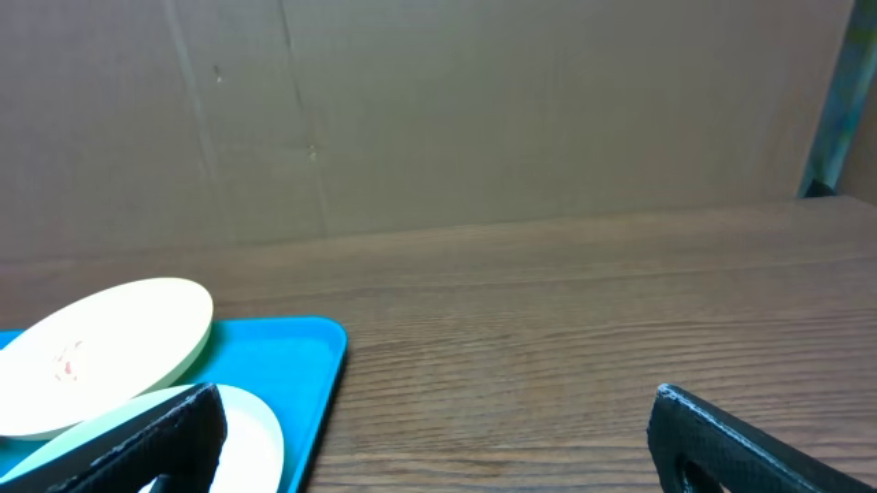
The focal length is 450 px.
The lateral offset of the white plate at (114, 347) from the gripper fingertips is 30.4 cm to the left.
The along-axis distance from the fingertips to the tray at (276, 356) works out to 25.0 cm.
To bring the tool in line with the tray, nudge it left.
The forward offset of the white plate at (114, 347) from the gripper's fingertips along the gripper's pointing direction is 26.4 cm.
